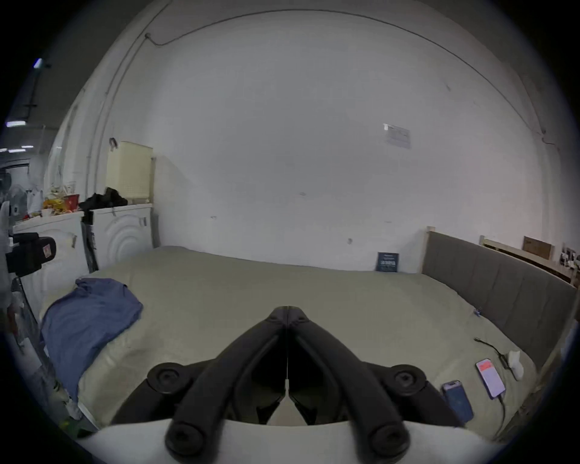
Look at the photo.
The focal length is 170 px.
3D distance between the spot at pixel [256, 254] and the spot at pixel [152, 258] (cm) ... 73.9
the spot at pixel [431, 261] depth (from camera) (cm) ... 88.3
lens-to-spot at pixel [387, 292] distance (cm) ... 74.3
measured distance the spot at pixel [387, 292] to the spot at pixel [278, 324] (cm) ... 86.4
